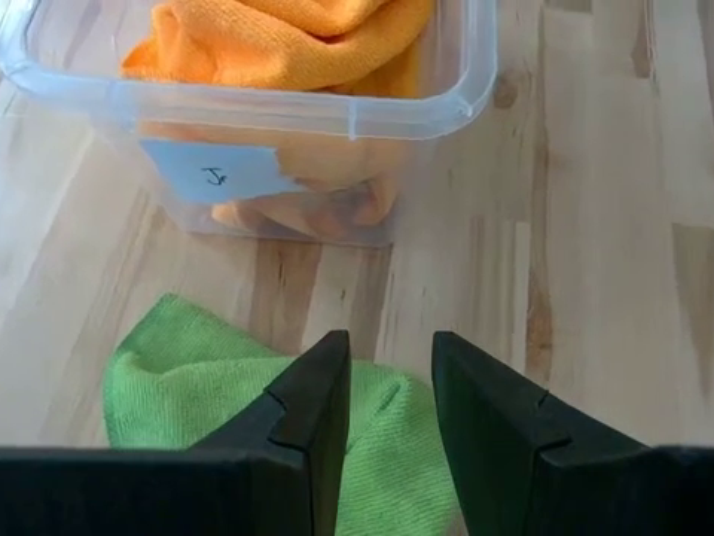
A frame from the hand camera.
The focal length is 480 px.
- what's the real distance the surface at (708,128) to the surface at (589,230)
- The distance separating the surface at (708,128) and the surface at (589,230) is roughly 13.6 centimeters.
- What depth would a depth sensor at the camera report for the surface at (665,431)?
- The camera sees the surface at (665,431) at a depth of 27.1 centimeters.
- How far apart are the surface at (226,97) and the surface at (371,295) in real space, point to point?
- As the crow flies, the surface at (226,97) to the surface at (371,295) is 15.8 centimeters.
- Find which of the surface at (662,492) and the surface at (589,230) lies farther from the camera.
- Comparing the surface at (662,492) with the surface at (589,230), the object at greater depth is the surface at (589,230).
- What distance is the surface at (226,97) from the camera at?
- Relative to the camera, the surface at (226,97) sits at a depth of 17.5 centimeters.
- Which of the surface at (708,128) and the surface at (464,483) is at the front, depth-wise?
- Weighing the surface at (708,128) against the surface at (464,483) for camera distance, the nearer is the surface at (464,483).
